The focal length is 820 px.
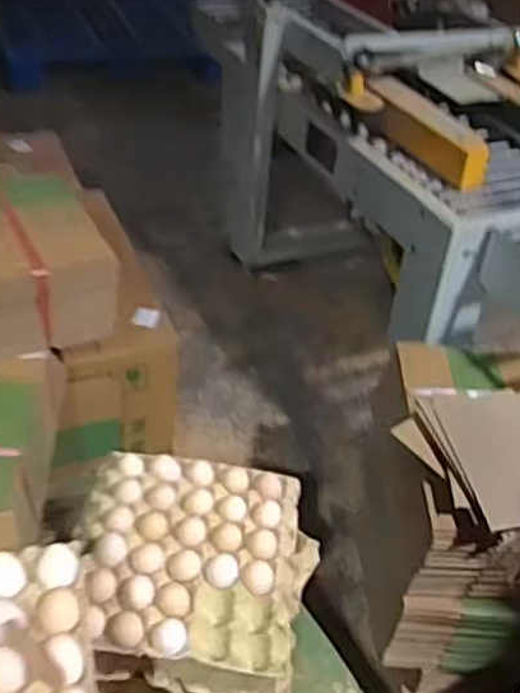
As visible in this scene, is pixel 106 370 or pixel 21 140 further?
pixel 21 140

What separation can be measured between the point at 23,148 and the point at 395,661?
4.911 feet

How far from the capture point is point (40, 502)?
1241mm

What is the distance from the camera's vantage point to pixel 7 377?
1177 mm

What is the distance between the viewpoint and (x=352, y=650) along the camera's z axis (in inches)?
63.85

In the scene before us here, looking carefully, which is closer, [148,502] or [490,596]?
[148,502]

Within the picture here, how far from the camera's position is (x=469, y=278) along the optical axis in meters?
1.48

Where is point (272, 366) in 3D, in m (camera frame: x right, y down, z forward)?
(0.035, 0.051, 2.347)

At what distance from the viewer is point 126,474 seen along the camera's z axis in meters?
1.17

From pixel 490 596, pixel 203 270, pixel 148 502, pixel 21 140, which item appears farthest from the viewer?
pixel 203 270

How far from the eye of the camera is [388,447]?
4.683 feet

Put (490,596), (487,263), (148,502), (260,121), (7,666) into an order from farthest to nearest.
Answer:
(260,121) > (487,263) > (490,596) > (148,502) > (7,666)

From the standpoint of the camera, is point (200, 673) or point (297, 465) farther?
point (297, 465)

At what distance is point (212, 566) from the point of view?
108.5 cm

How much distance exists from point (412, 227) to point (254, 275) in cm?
88.6

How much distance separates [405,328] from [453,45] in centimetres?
61.2

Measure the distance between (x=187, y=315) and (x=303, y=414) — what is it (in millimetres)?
426

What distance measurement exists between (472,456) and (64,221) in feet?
2.33

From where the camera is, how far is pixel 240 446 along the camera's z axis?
191.1 cm

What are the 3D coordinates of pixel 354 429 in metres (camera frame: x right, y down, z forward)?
(0.229, 0.195, 1.997)

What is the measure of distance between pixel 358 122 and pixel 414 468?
0.74m

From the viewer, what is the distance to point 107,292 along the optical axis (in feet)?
4.16

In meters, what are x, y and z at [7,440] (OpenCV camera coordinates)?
(-0.355, 0.128, 1.188)
